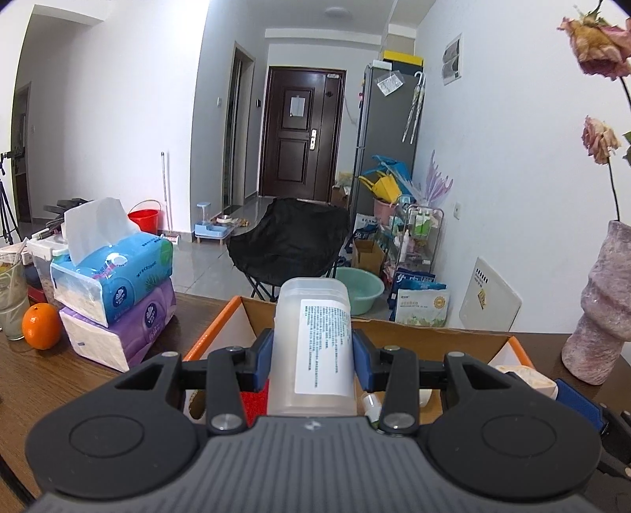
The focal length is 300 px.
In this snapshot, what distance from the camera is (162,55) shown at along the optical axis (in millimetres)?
1895

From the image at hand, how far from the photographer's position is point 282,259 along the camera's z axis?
4.917ft

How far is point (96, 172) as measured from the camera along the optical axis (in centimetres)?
237.2

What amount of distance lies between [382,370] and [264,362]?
0.045 metres

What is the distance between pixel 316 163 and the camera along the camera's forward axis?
4.374m

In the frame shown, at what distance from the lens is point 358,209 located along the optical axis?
2.877m

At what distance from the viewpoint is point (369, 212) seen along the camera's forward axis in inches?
111.10

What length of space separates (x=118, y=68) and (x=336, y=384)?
3.287 metres

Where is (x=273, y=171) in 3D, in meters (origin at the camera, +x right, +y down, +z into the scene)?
(-0.645, -1.443, 4.478)

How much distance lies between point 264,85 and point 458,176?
3602 mm

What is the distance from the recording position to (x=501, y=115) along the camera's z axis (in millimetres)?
1046

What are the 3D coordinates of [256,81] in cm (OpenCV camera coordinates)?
(-80.8, -256.9, 355.9)

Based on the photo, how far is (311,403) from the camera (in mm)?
106

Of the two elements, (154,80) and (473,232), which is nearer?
(473,232)

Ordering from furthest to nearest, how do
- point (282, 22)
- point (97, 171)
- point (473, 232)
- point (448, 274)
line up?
1. point (282, 22)
2. point (97, 171)
3. point (448, 274)
4. point (473, 232)

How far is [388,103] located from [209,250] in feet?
6.999

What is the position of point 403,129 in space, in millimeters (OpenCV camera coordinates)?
(849, -1276, 2515)

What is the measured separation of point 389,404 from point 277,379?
0.199ft

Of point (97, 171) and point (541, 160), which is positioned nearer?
point (541, 160)

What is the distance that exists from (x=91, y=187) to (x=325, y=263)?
109.54 inches

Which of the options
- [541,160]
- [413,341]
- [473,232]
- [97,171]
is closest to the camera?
[413,341]

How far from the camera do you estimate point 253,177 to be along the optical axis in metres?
4.272

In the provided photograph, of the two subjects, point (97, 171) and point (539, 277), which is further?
point (97, 171)
